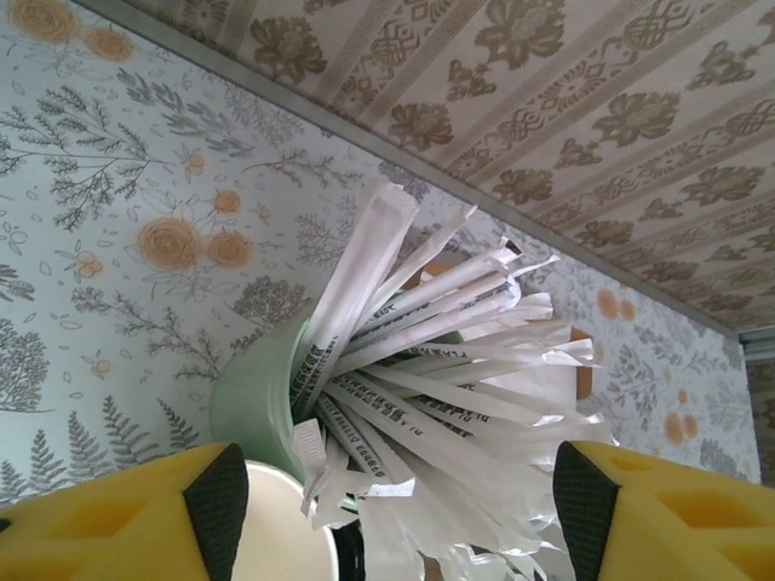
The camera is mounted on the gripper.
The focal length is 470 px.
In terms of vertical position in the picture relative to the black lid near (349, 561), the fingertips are further up.
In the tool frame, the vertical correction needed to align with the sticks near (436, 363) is 7.0 centimeters down.
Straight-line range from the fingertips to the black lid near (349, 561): 26.2 centimeters.
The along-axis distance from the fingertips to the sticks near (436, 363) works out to 13.6 centimeters.
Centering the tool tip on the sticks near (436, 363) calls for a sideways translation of 2.1 centimeters to the right.
